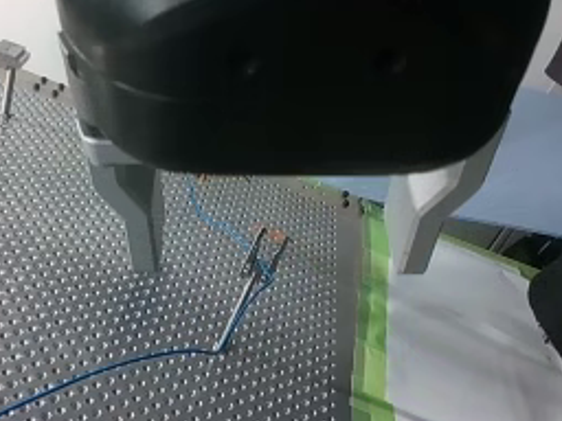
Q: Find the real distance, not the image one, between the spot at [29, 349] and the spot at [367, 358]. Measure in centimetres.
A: 39.2 cm
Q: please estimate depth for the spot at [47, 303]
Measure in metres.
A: 0.678 m
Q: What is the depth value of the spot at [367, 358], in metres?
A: 0.804 m
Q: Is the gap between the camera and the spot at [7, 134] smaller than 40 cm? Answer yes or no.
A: No
